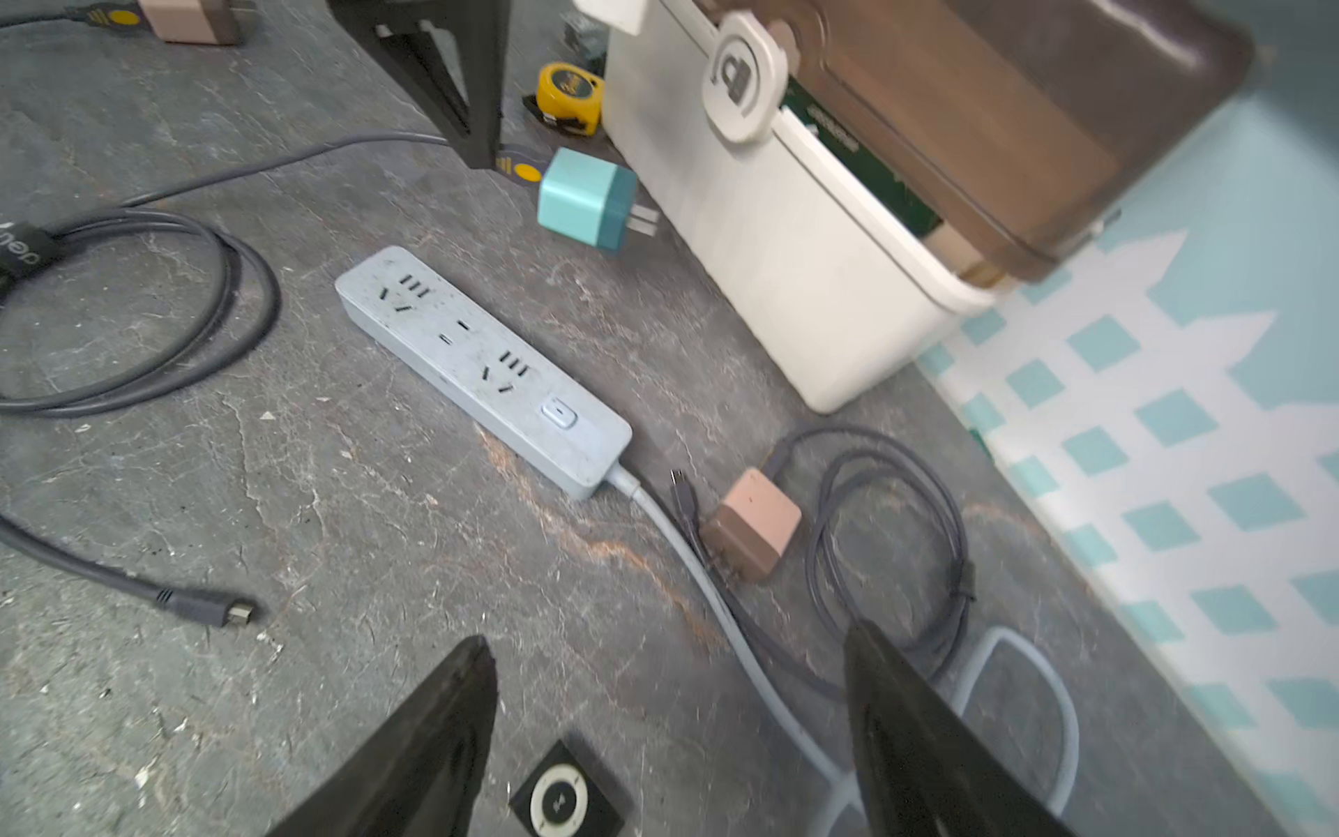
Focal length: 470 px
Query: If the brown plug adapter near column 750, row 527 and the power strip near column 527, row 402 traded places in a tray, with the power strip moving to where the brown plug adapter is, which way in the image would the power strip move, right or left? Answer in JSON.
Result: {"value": "right"}
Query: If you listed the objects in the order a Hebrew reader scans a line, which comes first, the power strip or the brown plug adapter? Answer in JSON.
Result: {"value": "the brown plug adapter"}
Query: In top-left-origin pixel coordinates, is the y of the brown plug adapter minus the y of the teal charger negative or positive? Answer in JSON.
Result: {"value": "positive"}
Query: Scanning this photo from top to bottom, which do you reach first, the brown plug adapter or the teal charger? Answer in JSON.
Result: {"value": "the teal charger"}
